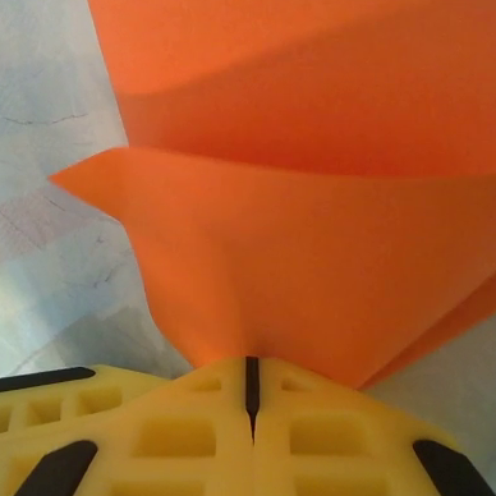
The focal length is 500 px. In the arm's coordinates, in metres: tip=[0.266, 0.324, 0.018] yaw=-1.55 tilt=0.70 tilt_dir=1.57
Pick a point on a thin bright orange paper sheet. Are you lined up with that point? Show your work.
Thin bright orange paper sheet: at (389, 93)
Spot straight below the gripper: (282, 360)
Offset right in the image: about 0.017 m
Offset up in the image: about 0.057 m
Image right, in the arm's axes = (cos(yaw), sin(yaw)) = (cos(-1.55), sin(-1.55)) = (0.021, -1.000)
Image up, in the arm's axes = (-sin(yaw), cos(yaw)) = (1.000, 0.021)
Move = offset right * image right + offset up * image up = 0.017 * (0.021, -1.000) + 0.057 * (1.000, 0.021) = (0.057, -0.016) m
New position = tip + move = (0.266, 0.324) + (0.057, -0.016) = (0.323, 0.308) m
Length of the move = sqrt(0.057^2 + (-0.016)^2) = 0.059 m
Lined up (within 0.02 m)? 0.059 >= 0.02, so no
